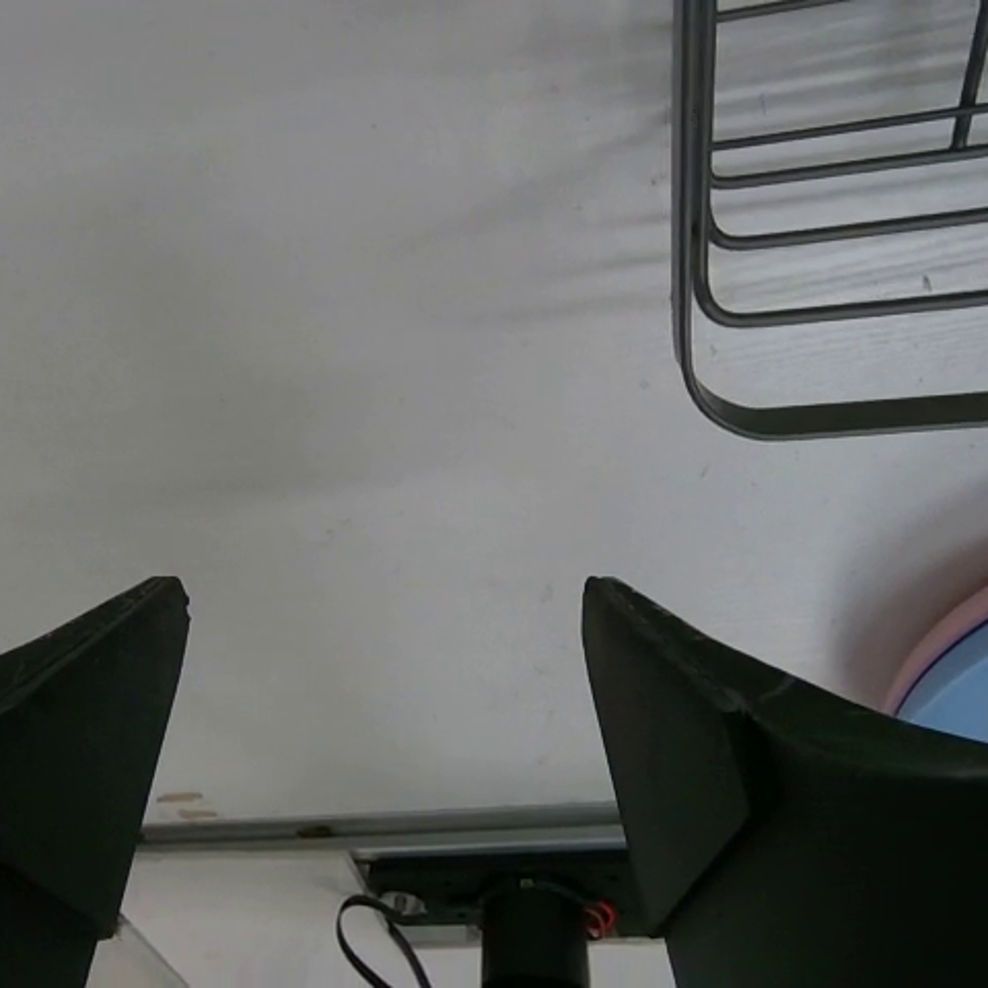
- For this image, determine the depth of the pink plate at [949, 628]. Report lengths in millimetres. Leave out the unit.
= 306
- If you want to line up with the pink plate at [949, 628], is it a left or a right move?
= right
